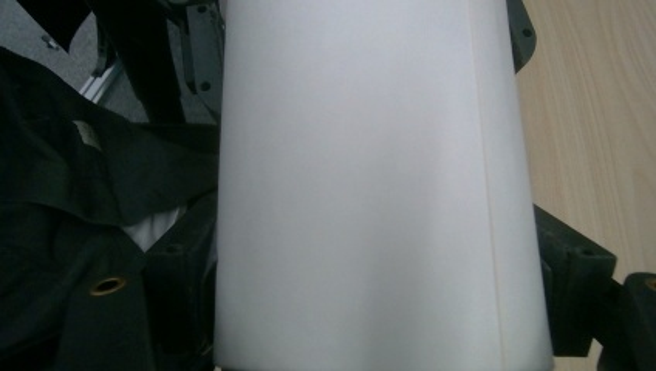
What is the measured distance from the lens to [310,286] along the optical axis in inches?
2.46

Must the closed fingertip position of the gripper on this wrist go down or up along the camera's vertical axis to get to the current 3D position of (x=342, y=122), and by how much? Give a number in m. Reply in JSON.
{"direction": "up", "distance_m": 0.018}

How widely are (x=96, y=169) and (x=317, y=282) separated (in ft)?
1.011

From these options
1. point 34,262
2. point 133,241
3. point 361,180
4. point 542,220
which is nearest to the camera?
point 361,180

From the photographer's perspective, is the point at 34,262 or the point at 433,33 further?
the point at 34,262

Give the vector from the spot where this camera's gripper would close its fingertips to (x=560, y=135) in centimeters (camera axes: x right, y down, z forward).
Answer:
(16.1, -4.3, 13.1)

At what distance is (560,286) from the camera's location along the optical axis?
0.068 metres

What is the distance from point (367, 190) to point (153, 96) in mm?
455

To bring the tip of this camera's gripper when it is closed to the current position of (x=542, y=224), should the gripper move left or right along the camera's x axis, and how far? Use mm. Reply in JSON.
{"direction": "right", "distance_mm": 42}

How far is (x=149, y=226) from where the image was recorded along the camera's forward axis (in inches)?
11.76

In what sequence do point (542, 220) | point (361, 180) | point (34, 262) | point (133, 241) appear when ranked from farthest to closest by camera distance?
point (133, 241)
point (34, 262)
point (542, 220)
point (361, 180)

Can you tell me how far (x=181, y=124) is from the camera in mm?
453

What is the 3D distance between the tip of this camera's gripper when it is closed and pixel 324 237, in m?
0.052

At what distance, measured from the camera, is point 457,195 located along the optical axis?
0.061 m

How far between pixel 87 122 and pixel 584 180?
0.412 meters

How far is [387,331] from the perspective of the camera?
0.204ft

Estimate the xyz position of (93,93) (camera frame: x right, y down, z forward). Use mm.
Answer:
(-645, -254, 920)

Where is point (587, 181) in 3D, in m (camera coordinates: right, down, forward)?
(0.175, -0.002, 0.225)

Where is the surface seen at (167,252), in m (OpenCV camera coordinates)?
(-0.031, 0.013, 0.066)

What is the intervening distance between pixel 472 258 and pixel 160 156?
34.1 centimetres

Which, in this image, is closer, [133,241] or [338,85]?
[338,85]

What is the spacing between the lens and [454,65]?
6.4 cm

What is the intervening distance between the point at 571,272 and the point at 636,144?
250mm

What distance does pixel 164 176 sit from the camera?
12.76 inches

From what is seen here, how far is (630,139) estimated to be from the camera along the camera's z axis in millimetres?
241

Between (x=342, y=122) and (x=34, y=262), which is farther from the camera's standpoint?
(x=34, y=262)
